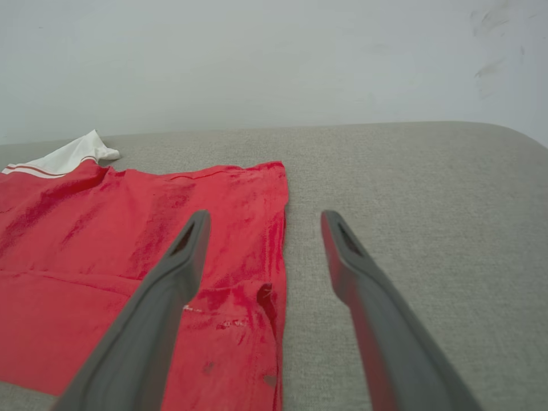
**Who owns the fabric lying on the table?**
The photo can't tell me who owns it.

**what depth is the point at <15, 114> at
I need it in centimeters.**
Around 63.2 cm

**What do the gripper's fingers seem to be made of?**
They look like grey plastic or rubber.

**Estimate depth: the point at <32, 260>. I need it in centimeters.**
Around 23.6 cm

**How far is the garment at <68, 228> to the point at <32, 260>? I need it in centimeters.**
Around 4.0 cm

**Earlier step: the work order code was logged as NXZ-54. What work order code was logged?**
It was NXZ-54.

**The garment at <68, 228> and the point at <488, 40>: how much farther off is the second one? I need it in centimeters.**
Around 22.7 cm

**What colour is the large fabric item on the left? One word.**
Red

